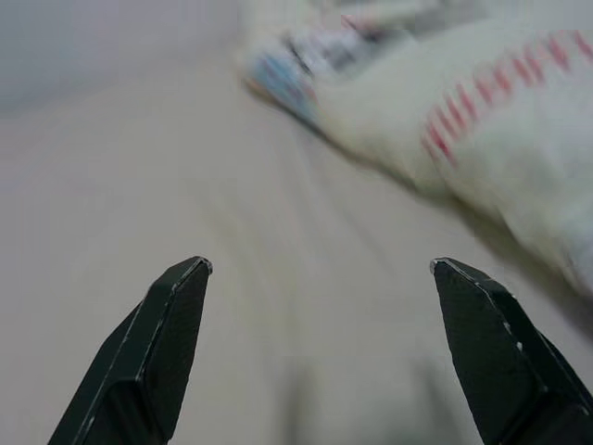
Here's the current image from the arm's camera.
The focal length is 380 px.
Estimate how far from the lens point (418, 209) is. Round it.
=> Point (418, 209) appears at a camera distance of 12 inches.
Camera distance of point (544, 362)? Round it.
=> In this image, the depth of point (544, 362) is roughly 3 inches.
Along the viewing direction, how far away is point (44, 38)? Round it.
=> The camera sees point (44, 38) at a depth of 32 inches.
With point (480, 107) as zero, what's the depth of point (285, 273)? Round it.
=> The difference in camera distance, point (285, 273) minus point (480, 107), is 2 inches.
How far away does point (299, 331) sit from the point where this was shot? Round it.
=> Seen from the camera, point (299, 331) lies at a depth of 10 inches.
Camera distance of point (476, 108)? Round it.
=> Point (476, 108) has a depth from the camera of 10 inches.
